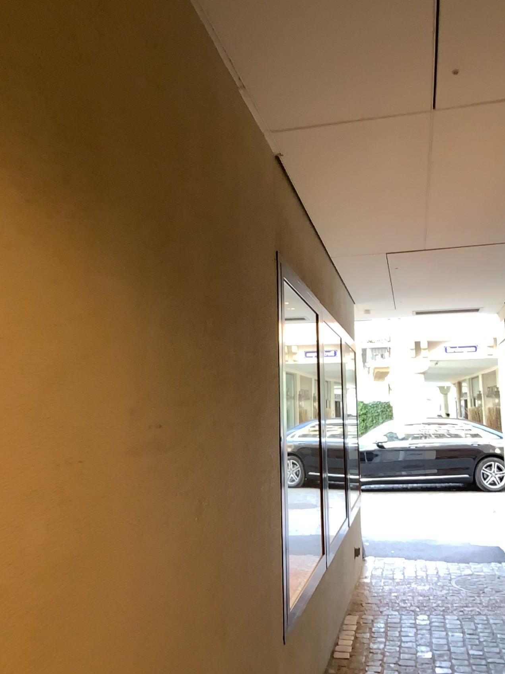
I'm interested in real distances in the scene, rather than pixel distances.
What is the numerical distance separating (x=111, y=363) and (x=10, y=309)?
0.33m

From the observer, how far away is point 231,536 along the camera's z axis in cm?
195

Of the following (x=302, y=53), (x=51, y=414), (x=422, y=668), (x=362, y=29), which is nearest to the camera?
(x=51, y=414)

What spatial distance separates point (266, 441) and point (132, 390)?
1.17m

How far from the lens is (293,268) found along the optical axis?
10.8 ft

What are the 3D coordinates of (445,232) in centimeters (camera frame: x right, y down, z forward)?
(121, -65, 399)

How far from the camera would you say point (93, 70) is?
1221mm

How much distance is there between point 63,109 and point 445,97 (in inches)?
63.6

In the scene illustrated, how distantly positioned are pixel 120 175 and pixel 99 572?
768 millimetres

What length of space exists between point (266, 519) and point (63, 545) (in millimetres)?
1398

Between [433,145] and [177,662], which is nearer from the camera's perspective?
[177,662]

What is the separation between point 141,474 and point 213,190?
926 millimetres

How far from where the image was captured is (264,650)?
226cm

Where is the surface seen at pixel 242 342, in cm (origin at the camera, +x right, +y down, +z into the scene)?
(-3, 2, 218)

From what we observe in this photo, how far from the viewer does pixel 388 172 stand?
2.96m

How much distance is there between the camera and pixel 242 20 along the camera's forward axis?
72.0 inches

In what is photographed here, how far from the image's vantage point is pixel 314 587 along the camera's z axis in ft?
11.4

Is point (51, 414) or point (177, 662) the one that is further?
point (177, 662)

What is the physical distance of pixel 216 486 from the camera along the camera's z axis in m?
1.83

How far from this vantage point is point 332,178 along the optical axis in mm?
3049

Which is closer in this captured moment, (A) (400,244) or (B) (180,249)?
(B) (180,249)

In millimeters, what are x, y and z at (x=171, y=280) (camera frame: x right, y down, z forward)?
(-197, -138, 1564)

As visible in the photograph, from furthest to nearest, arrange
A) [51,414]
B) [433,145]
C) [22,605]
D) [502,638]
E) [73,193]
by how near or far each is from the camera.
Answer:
1. [502,638]
2. [433,145]
3. [73,193]
4. [51,414]
5. [22,605]
